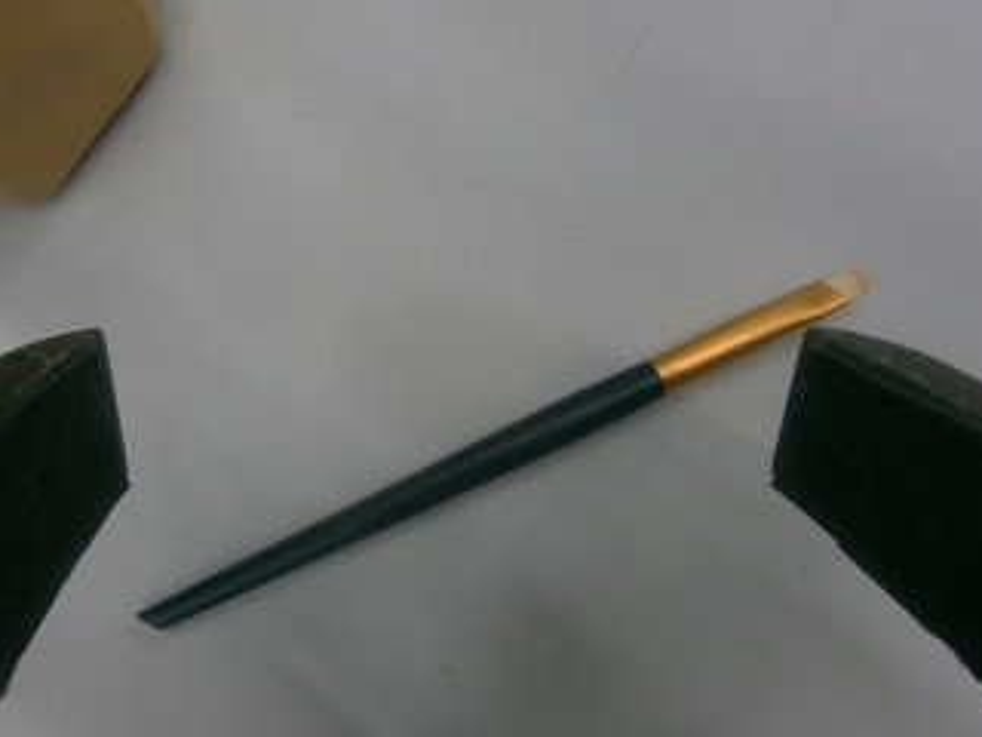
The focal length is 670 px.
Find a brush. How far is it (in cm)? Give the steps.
Position in the image: (489, 456)
Edge pixels: (143, 620), (865, 280)
Apparent size = sqrt((865 - 143)^2 + (620 - 280)^2) = 798 px
Real size: about 15.1 cm
Distance from the camera = focal length * real size / apparent size = 670 * 15.1 / 798 = 12.7 cm
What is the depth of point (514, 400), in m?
0.13
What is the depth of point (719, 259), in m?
0.13
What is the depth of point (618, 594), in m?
0.12
